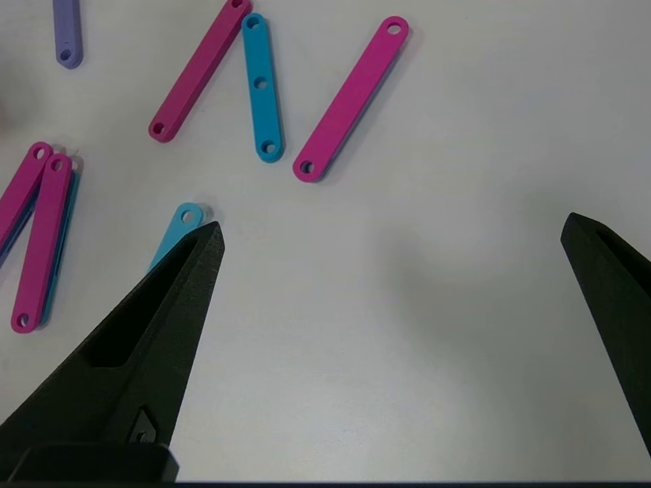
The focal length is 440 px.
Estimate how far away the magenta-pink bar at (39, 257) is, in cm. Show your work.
Real size ≈ 12.8 cm
Opposite edges: (23, 333), (62, 154)
Apparent size = sqrt((62 - 23)^2 + (333 - 154)^2) = 183 px
Distance = focal length * real size / apparent size = 440 * 12.8 / 183 = 30.8 cm
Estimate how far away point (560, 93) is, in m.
0.28
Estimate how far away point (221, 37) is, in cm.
32.2
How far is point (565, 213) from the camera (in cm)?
26.5
